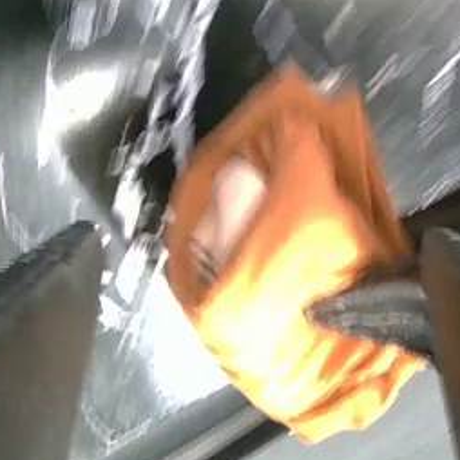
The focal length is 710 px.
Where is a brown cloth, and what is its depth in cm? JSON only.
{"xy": [325, 223], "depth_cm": 18.1}
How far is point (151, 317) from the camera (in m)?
0.241
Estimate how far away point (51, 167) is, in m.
0.204
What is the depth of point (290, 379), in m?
0.206
